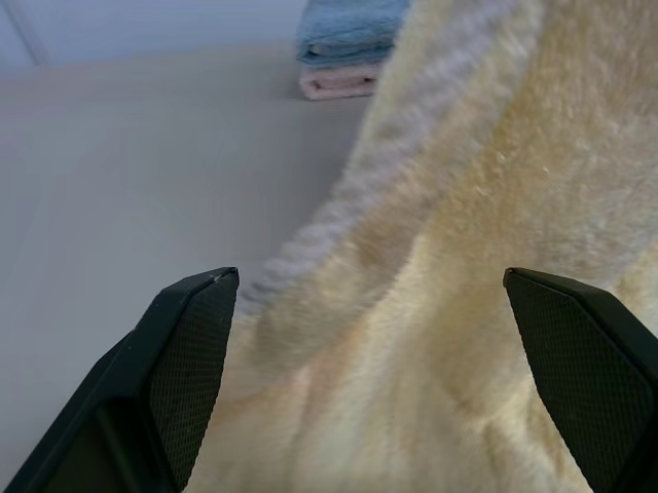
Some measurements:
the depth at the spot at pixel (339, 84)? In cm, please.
approximately 35.9 centimetres

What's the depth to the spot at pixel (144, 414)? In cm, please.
approximately 5.9 centimetres

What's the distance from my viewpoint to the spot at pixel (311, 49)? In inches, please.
approximately 13.1 inches

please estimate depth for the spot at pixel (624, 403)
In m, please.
approximately 0.064 metres

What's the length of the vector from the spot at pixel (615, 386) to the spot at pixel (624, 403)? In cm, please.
approximately 0.3 centimetres

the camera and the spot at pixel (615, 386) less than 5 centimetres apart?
no

